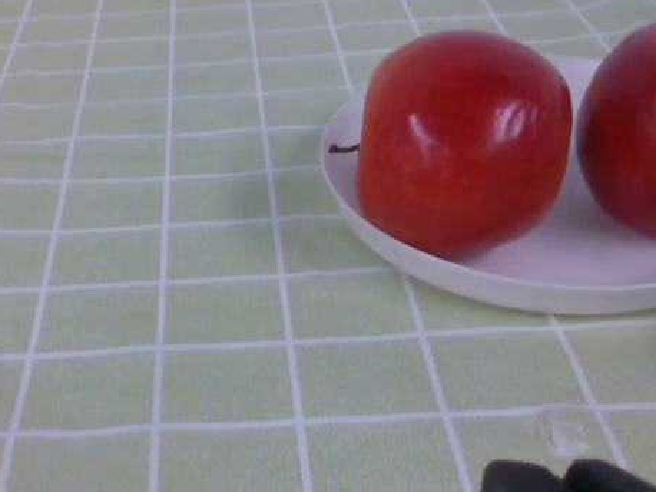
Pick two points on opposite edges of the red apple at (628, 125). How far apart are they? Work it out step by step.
Physical span ≈ 7.0 cm
Endpoints: (628, 38), (628, 225)
Apparent span = 225 − 38 = 187 px
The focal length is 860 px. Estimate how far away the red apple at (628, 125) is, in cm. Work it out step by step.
Distance = focal length × physical span ÷ apparent span = 860 × 7.0 ÷ 187 = 32.2 cm
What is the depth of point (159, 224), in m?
0.380
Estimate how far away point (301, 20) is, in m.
0.527
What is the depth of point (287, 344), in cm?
31.7
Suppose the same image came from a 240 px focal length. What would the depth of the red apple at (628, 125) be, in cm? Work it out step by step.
Distance = focal length × physical span ÷ apparent span = 240 × 7.0 ÷ 187 = 9.0 cm
